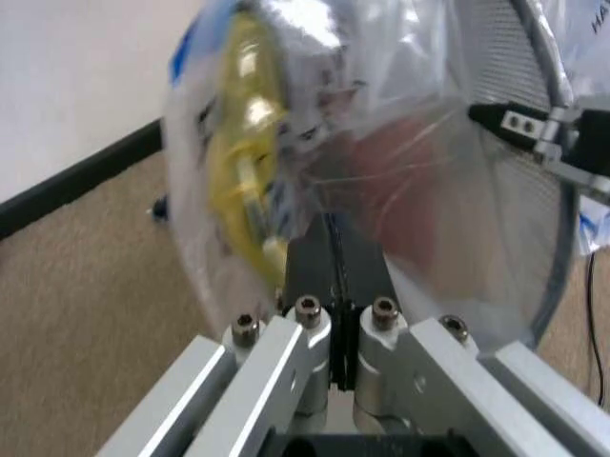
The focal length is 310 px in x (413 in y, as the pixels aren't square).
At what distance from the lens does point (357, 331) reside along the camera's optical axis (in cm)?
10.0

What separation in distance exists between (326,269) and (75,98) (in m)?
0.451

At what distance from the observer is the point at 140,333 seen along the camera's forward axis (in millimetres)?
465

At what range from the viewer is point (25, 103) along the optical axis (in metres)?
0.372

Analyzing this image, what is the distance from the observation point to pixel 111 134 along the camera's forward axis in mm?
476

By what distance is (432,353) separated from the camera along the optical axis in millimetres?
73

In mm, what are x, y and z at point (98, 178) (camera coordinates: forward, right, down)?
(506, -336, -68)

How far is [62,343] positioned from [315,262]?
1.637 feet

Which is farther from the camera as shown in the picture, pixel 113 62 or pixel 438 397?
pixel 113 62

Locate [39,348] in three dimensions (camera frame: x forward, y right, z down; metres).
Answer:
(0.440, -0.377, 0.123)

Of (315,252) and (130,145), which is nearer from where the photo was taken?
(315,252)

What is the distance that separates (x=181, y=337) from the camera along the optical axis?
0.472 meters

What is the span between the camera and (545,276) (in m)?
0.207

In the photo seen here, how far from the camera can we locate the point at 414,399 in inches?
3.19

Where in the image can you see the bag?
(238, 142)

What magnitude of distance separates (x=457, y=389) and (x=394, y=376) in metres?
0.024

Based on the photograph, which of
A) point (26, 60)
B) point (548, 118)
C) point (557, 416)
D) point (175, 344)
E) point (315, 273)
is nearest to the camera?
point (557, 416)

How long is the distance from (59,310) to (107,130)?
0.214 metres
